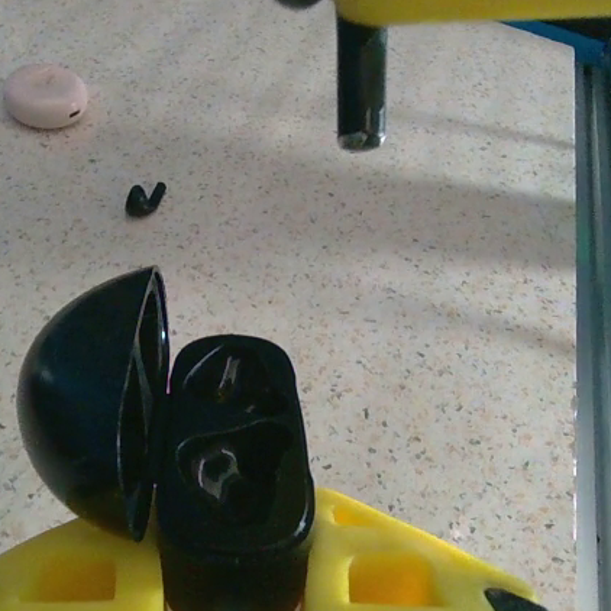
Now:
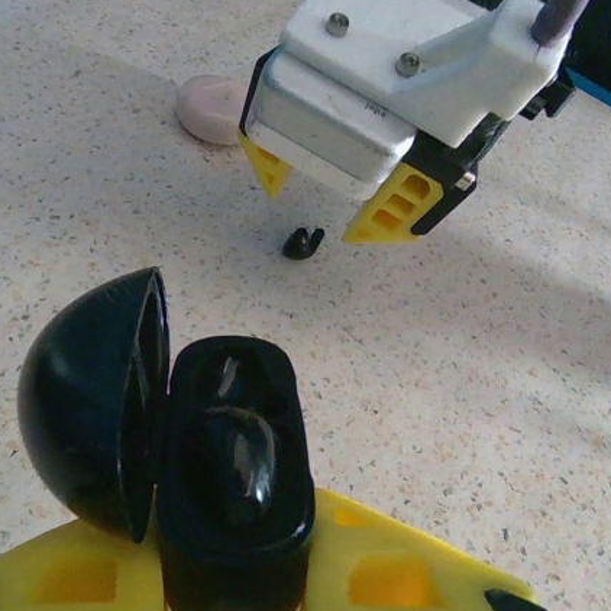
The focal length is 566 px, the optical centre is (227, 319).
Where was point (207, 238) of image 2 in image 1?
[51, 216]
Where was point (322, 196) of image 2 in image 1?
[163, 152]
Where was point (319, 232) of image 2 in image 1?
[159, 186]
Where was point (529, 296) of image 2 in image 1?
[377, 198]
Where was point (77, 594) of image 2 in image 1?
on the gripper
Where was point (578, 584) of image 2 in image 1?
[438, 440]
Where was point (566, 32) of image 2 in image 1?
moved
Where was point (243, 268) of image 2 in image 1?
[89, 235]
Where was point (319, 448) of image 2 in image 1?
hidden
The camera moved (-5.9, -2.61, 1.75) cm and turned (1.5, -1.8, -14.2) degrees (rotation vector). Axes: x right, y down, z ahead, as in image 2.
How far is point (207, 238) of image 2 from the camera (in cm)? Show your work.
Same point in image 1: (51, 216)
Lens distortion: small
With the camera's turn undone = (51, 216) rotated by (-1.5, 1.8, 14.2) degrees = (99, 195)
Parallax in x = 99 − 207 = -108 px
Pixels from centre = 99 − 227 = -128 px
Depth = (focal length × move right − pixels from centre × move ahead) ÷ parallax = (566 × (-5.9) − (-128) × 1.75) ÷ (-108) = (-3339.4 − (-224)) ÷ (-108) = -3115.4 ÷ (-108) = 28.8 cm
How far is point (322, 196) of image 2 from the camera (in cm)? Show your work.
Same point in image 1: (163, 152)
Lens distortion: small
With the camera's turn undone = (163, 152) rotated by (-1.5, 1.8, 14.2) degrees = (222, 160)
Parallax in x = 222 − 322 = -100 px
Pixels from centre = 222 − 227 = -5 px
Depth = (focal length × move right − pixels from centre × move ahead) ÷ parallax = (566 × (-5.9) − (-5) × 1.75) ÷ (-100) = (-3339.4 − (-8.75)) ÷ (-100) = -3330.65 ÷ (-100) = 33.3 cm
